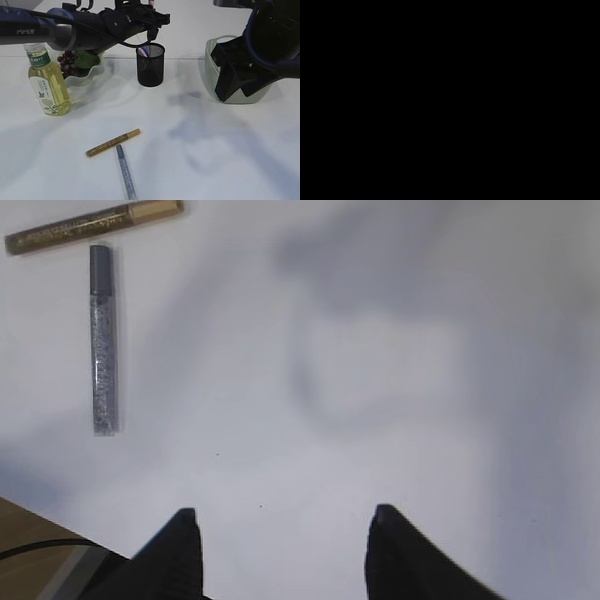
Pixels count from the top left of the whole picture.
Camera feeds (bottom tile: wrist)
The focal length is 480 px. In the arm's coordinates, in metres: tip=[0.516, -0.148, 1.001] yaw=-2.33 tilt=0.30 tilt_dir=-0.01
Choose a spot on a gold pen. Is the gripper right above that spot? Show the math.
Gold pen: pixel (94, 226)
Where the gripper would land: (339, 392)
Offset right in the picture ≈ -0.167 m
Offset up in the picture ≈ 0.109 m
Picture right, in the arm's axes = (cos(yaw), sin(yaw)) = (cos(-2.33), sin(-2.33)) = (-0.688, -0.725)
Picture up, in the arm's axes = (-sin(yaw), cos(yaw)) = (0.725, -0.688)
Move = offset right × picture right + offset up × picture up = -0.167 × (-0.688, -0.725) + 0.109 × (0.725, -0.688) = (0.194, 0.046) m
New position = tip + move = (0.516, -0.148) + (0.194, 0.046) = (0.710, -0.102) m
Distance to move = √(0.194² + 0.046²) = 0.199 m
Lined up (within 0.02 m)? 0.199 ≥ 0.02, so no
